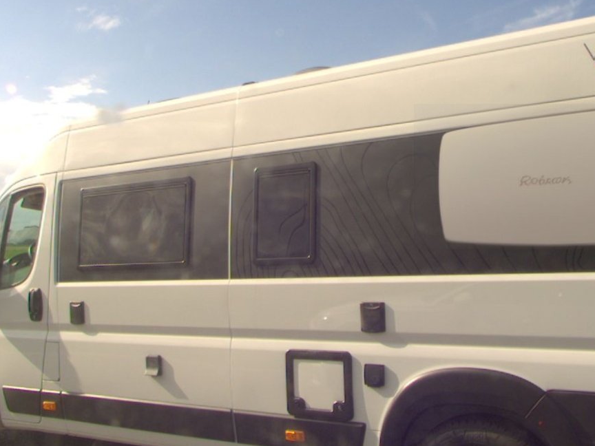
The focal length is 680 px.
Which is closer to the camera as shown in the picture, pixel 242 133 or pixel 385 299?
pixel 385 299

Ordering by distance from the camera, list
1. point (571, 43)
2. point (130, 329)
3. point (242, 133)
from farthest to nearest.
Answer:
1. point (130, 329)
2. point (242, 133)
3. point (571, 43)

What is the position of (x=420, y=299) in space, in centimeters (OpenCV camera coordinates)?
(58, 35, 323)

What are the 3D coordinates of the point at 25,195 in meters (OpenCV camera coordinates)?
(-2.01, -0.20, 4.93)

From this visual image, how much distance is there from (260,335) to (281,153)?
0.96m

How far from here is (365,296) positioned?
3365 mm

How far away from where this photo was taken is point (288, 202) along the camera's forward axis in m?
4.20

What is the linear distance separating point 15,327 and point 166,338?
1.41 m

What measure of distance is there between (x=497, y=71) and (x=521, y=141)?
35 centimetres

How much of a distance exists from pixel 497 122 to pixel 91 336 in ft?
9.16

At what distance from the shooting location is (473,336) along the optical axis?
3.09m

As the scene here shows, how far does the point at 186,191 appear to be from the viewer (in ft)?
13.0

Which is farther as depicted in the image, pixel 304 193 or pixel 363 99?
pixel 304 193

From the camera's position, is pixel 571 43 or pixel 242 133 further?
pixel 242 133

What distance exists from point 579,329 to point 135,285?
8.34ft

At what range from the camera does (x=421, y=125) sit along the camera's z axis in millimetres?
3333

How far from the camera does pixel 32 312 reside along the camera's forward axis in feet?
15.1

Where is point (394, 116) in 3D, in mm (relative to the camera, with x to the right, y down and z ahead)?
(479, -507, 3401)

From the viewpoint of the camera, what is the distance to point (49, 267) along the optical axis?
179 inches

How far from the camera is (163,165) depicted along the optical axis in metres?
4.13

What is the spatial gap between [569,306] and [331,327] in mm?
1136

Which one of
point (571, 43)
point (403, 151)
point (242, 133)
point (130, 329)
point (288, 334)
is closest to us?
point (571, 43)

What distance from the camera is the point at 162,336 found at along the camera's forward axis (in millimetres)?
4021
